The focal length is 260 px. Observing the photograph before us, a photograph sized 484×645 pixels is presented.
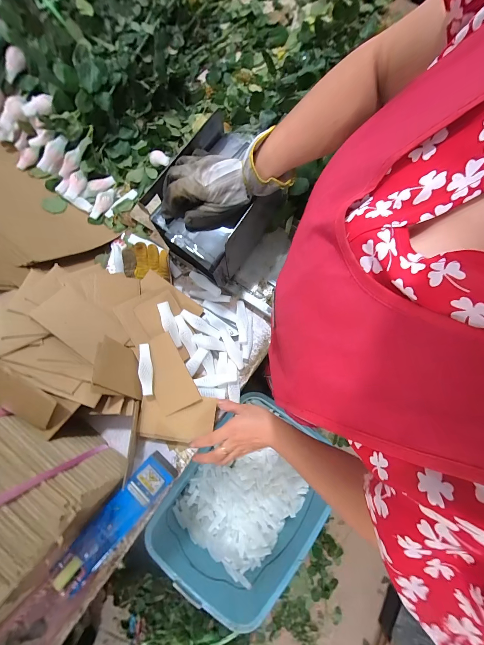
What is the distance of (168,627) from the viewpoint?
110.4 cm

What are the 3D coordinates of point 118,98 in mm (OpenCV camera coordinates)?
(-280, -511, 583)

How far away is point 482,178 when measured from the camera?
0.488 feet

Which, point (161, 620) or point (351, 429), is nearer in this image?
point (351, 429)

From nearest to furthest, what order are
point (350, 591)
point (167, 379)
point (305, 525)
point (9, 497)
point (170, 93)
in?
point (9, 497) < point (167, 379) < point (170, 93) < point (305, 525) < point (350, 591)

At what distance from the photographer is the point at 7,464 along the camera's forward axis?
0.328 meters

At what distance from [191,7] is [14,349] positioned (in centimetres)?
81.8

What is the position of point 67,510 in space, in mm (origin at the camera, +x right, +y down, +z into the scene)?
(-225, 242, 329)

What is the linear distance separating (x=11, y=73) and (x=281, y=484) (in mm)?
1424

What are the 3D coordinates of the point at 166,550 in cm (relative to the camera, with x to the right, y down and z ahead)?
(-27.7, 84.1, 94.6)

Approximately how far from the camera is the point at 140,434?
0.475 m

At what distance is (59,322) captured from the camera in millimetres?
433

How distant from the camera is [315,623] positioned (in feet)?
3.986

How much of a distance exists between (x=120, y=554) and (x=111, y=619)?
4.148 ft

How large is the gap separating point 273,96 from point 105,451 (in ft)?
2.474

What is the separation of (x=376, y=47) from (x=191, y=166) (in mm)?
257

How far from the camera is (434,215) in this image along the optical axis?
6.41 inches

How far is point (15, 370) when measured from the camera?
0.383m

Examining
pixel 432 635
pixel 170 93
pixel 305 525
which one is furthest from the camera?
pixel 305 525

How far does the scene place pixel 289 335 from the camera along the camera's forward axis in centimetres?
24.2

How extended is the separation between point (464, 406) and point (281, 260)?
1.587 feet

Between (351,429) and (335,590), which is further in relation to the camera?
(335,590)

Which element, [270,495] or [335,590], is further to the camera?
[335,590]
